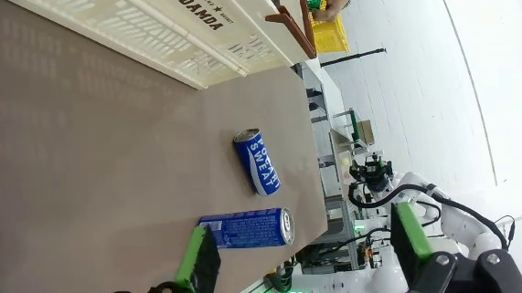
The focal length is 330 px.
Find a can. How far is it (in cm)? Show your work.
Pixel: (262, 228)
Endpoints: (245, 211), (249, 248)
Size in the image = √((249 - 245)² + (248 - 211)²) = 37 px
Actual size ≈ 5.0 cm
Depth = focal length × actual size / size in the image = 330 × 5.0 / 37 = 44.6 cm
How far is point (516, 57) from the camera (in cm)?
321.0
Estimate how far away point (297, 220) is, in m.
0.89
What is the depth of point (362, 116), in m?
4.00
